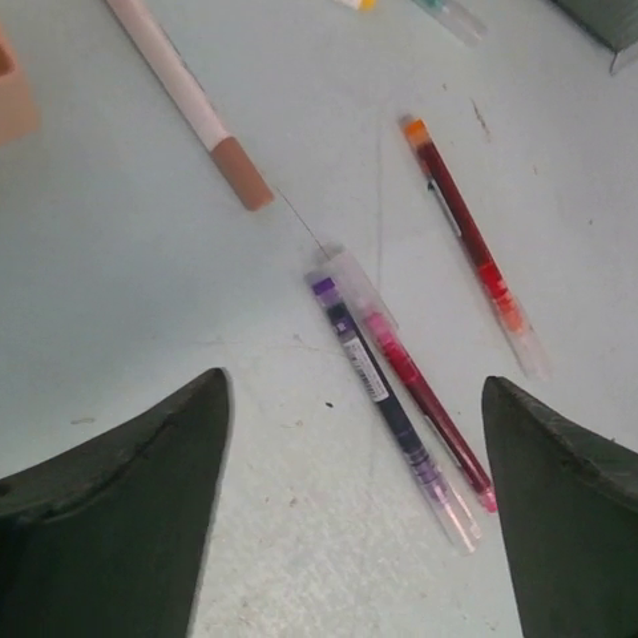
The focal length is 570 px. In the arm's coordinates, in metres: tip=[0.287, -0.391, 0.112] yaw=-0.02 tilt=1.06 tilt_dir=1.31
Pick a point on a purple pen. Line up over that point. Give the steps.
Purple pen: at (370, 375)
Where the gripper would land: (266, 392)
Gap right in the picture ≈ 0.045 m
Gap up in the picture ≈ 0.007 m
Picture right, in the arm's axes = (cos(yaw), sin(yaw)) = (cos(-0.02), sin(-0.02)) = (1.000, -0.020)
Picture up, in the arm's axes = (-sin(yaw), cos(yaw)) = (0.020, 1.000)
Move = gap right × picture right + gap up × picture up = 0.045 × (1.000, -0.020) + 0.007 × (0.020, 1.000) = (0.045, 0.006) m
Target = tip + move = (0.287, -0.391) + (0.045, 0.006) = (0.332, -0.385) m
Length of the move = √(0.045² + 0.006²) = 0.045 m
Lined up already (within 0.02 m)? 0.045 ≥ 0.02, so no
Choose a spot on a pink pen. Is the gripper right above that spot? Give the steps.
Pink pen: at (431, 412)
Where the gripper would land: (266, 392)
Gap right in the picture ≈ 0.075 m
Gap up in the picture ≈ -0.009 m
Picture right, in the arm's axes = (cos(yaw), sin(yaw)) = (cos(-0.02), sin(-0.02)) = (1.000, -0.020)
Picture up, in the arm's axes = (-sin(yaw), cos(yaw)) = (0.020, 1.000)
Move = gap right × picture right + gap up × picture up = 0.075 × (1.000, -0.020) + (-0.009) × (0.020, 1.000) = (0.075, -0.010) m
Target = tip + move = (0.287, -0.391) + (0.075, -0.010) = (0.362, -0.401) m
Length of the move = √(0.075² + (-0.010)²) = 0.076 m
Lined up (within 0.02 m)? 0.076 ≥ 0.02, so no
